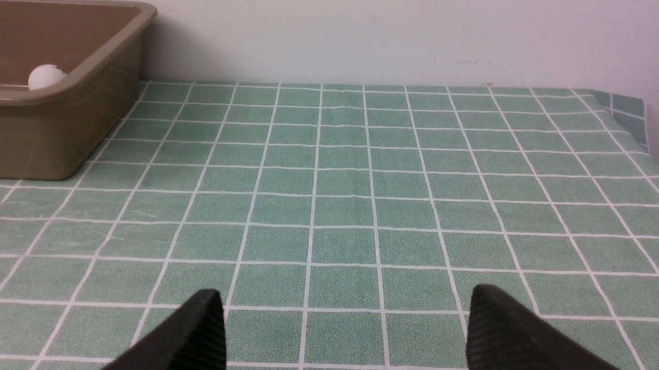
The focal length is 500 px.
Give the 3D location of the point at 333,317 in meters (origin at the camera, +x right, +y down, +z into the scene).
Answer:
(0.002, 0.081, 0.303)

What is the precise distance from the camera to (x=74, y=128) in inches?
15.56

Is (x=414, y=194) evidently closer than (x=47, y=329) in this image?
No

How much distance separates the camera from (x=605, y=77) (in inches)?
22.60

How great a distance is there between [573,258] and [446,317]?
0.370 ft

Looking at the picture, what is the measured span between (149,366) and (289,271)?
25.5 centimetres

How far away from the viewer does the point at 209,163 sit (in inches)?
17.28

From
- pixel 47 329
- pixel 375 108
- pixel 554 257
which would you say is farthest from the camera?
pixel 375 108

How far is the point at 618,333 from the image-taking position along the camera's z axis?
0.297 metres

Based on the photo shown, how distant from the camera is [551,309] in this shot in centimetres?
31.2

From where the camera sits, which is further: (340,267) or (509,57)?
(509,57)

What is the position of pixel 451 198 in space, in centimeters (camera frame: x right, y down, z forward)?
(9.9, 1.1, 40.5)

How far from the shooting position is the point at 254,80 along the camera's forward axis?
0.583 meters

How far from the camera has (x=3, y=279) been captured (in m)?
0.324

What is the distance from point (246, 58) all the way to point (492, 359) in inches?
20.22

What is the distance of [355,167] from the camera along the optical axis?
17.29 inches

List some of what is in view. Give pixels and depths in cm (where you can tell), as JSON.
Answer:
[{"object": "ball", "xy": [46, 76]}, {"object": "box", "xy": [51, 136], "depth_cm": 37.9}]

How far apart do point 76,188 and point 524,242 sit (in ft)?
1.142
